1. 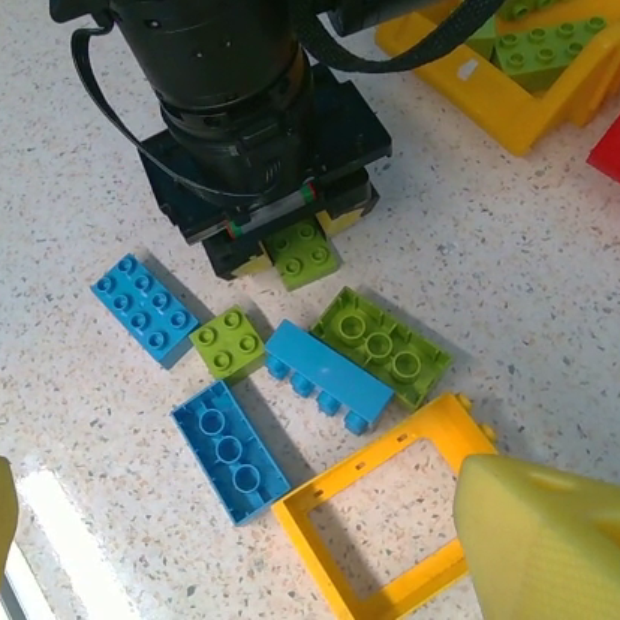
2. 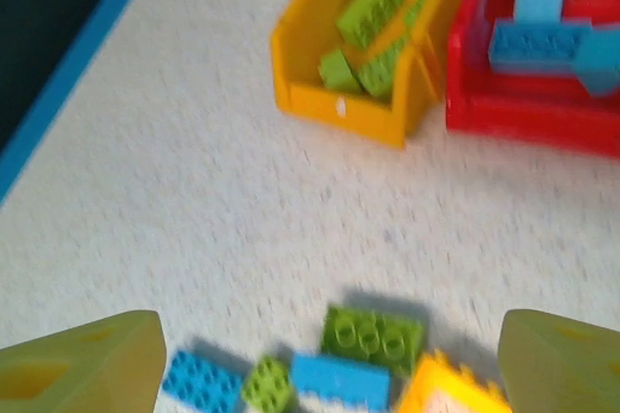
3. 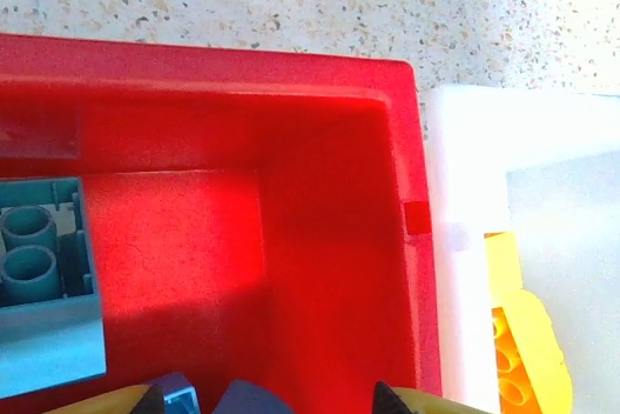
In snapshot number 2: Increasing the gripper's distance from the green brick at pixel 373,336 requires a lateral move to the left.
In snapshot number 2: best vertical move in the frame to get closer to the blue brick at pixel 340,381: down
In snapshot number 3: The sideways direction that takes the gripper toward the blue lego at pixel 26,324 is left.
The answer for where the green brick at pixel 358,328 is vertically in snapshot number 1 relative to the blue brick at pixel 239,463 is up.
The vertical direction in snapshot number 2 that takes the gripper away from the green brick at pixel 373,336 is up.
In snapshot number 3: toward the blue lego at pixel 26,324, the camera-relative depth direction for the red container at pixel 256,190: closer
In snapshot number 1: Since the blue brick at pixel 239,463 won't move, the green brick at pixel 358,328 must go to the left in the image to meet it.
